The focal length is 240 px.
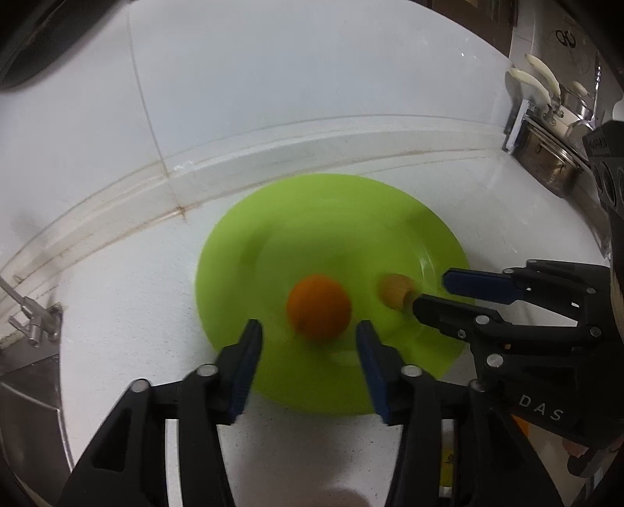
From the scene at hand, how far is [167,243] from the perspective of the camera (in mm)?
213

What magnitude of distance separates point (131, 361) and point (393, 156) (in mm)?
397

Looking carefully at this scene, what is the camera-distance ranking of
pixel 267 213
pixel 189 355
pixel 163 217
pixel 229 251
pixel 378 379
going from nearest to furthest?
pixel 378 379 < pixel 189 355 < pixel 229 251 < pixel 267 213 < pixel 163 217

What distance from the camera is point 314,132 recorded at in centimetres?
25.3

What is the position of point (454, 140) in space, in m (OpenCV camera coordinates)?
(0.268, -0.229, 0.338)

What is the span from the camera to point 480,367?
0.066 m

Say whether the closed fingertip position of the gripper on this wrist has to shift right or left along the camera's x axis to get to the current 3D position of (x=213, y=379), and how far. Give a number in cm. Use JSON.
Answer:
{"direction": "left", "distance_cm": 3.1}

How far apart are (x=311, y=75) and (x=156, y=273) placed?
25.5 centimetres

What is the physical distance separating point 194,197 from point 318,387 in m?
0.228

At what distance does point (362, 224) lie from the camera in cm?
21.6

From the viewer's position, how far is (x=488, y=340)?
7.6 centimetres

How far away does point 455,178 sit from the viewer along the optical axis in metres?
0.295

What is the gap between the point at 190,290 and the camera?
7.14 inches

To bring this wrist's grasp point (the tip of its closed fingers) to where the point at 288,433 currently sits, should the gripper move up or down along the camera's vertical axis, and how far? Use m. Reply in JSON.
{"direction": "down", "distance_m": 0.069}

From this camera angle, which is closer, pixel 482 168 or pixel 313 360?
pixel 313 360

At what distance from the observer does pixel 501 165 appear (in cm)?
35.5

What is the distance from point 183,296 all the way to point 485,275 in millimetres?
221

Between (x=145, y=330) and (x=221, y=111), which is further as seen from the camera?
(x=221, y=111)

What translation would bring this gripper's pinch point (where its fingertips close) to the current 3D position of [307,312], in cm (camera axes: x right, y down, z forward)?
(-0.1, -0.8, 0.3)

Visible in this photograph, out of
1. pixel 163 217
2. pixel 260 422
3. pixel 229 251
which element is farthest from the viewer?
pixel 163 217

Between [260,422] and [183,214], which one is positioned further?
[183,214]

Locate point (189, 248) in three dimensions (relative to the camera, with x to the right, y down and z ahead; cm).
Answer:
(-11.4, -1.6, 20.8)

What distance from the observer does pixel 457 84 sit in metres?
0.253

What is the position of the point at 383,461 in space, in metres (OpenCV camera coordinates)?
(0.046, 0.123, 0.107)

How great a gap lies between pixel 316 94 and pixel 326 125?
0.043 metres

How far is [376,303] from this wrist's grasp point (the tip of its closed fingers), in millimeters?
64

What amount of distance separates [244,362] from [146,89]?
0.238 meters
